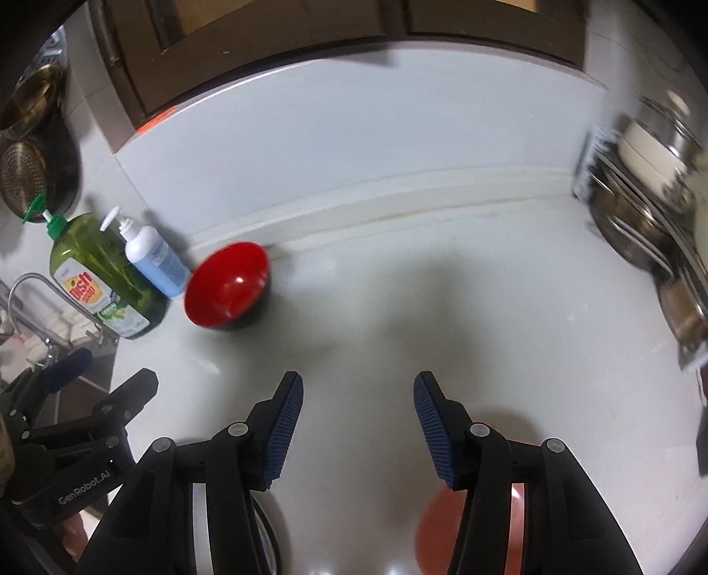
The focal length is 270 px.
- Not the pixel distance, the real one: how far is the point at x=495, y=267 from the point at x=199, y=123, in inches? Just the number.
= 15.6
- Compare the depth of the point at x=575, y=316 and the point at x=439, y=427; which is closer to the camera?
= point at x=439, y=427
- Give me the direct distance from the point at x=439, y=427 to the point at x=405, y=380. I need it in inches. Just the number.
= 7.0
